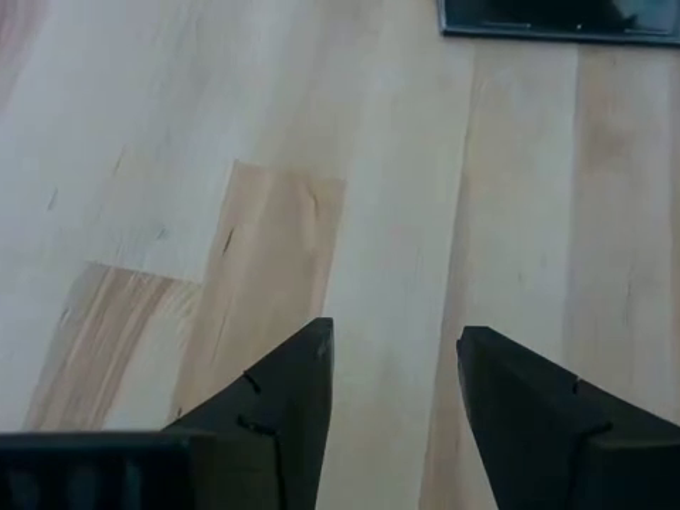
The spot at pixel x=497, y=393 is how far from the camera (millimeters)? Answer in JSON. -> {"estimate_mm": 81}
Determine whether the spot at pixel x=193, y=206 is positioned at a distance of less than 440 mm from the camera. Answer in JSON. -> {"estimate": true}
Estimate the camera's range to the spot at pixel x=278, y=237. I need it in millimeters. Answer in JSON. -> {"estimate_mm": 179}
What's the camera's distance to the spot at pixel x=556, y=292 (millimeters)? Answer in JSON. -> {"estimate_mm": 183}
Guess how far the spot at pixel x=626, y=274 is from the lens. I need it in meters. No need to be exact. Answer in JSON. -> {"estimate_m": 0.19}
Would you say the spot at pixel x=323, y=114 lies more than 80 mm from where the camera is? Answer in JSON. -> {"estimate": true}
